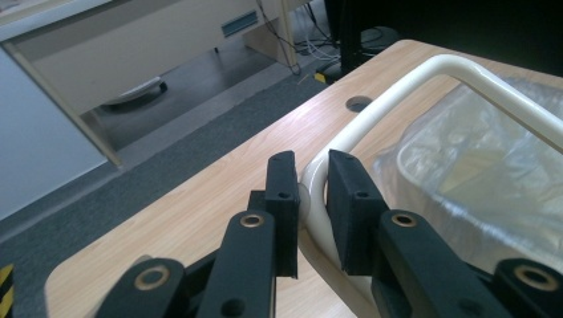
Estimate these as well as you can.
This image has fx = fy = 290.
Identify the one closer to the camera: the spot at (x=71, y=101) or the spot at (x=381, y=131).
the spot at (x=381, y=131)
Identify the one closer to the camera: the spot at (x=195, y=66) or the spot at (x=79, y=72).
the spot at (x=79, y=72)
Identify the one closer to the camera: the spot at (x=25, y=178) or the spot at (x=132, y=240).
the spot at (x=132, y=240)
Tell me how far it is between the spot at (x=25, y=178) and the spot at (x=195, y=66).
1.19 m
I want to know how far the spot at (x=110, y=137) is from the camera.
1.64 m
